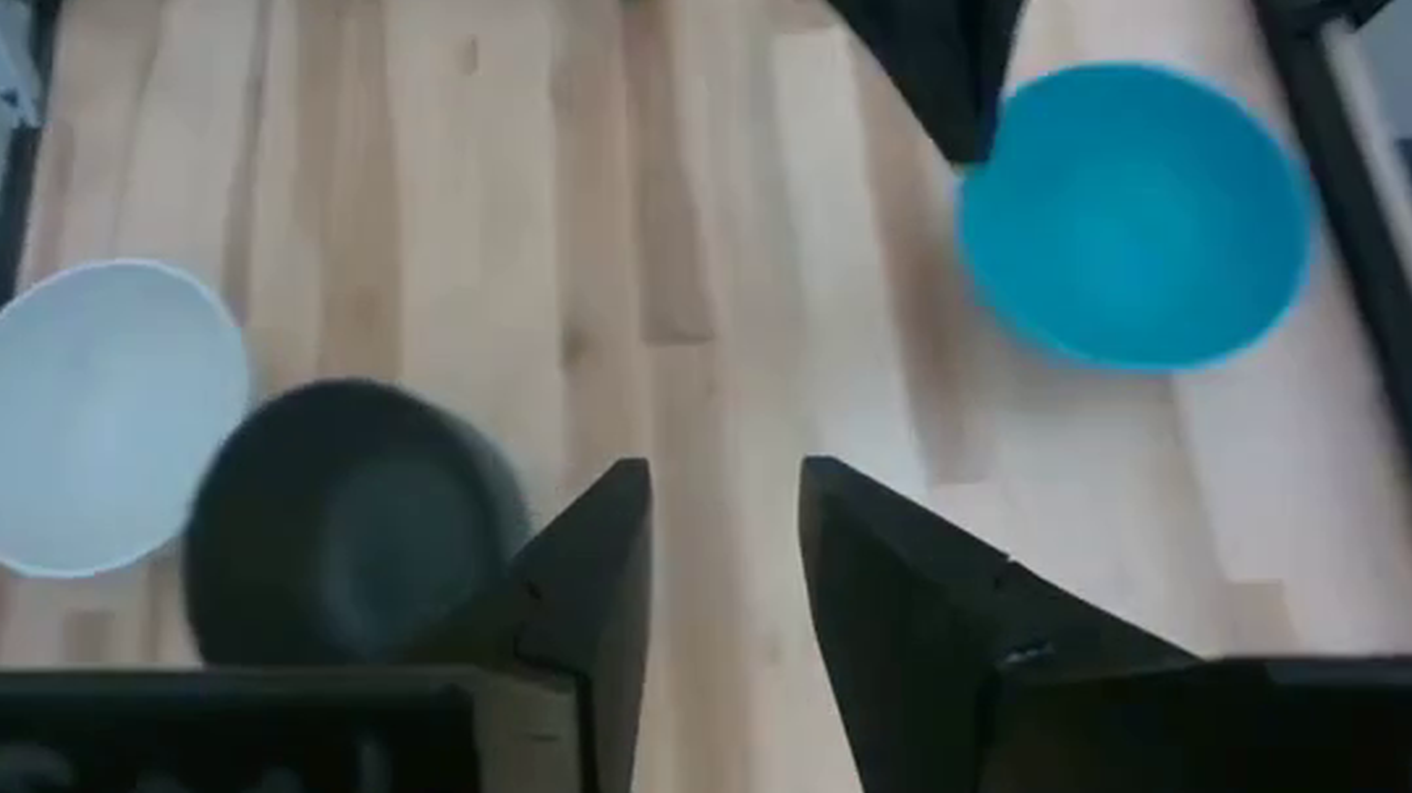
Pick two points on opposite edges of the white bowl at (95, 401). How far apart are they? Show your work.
Real size ≈ 14.8 cm
Opposite edges: (4, 565), (166, 269)
Apparent size = √((166 - 4)² + (565 - 269)²) = 337 px
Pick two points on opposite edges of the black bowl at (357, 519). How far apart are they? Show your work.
Real size ≈ 13.7 cm
Opposite edges: (192, 523), (525, 523)
Apparent size = 525 - 192 = 333 px
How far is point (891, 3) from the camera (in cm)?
24.7
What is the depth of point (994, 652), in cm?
6.1
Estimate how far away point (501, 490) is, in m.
0.371
